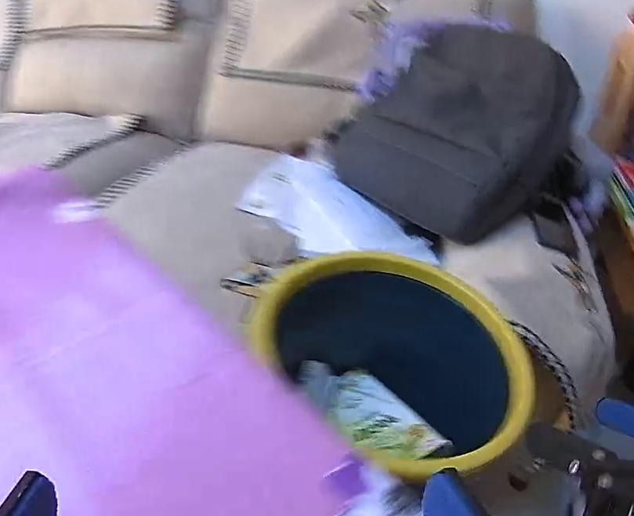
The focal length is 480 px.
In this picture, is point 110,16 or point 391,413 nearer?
point 391,413

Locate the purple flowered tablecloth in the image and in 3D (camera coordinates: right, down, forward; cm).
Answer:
(81, 381), at (-12.9, 6.6, 23.7)

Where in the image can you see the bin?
[519, 372]

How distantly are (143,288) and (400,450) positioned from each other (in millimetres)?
260

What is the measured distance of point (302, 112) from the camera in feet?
3.692

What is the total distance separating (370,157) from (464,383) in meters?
0.448

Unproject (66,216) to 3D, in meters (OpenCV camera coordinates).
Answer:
(-0.206, -0.041, 0.365)

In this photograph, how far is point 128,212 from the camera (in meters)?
0.811

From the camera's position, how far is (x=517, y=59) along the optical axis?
745mm

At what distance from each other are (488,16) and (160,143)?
0.865 metres

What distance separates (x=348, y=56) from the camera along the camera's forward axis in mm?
1090

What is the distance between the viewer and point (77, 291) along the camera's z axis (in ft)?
0.968

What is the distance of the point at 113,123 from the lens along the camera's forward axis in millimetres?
1182

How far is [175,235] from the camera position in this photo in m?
0.778

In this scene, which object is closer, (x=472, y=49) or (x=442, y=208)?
(x=442, y=208)

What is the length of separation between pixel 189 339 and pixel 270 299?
0.383 ft

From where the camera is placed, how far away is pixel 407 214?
747mm

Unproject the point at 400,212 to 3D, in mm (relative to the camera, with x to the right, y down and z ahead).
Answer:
(132, -73, 756)
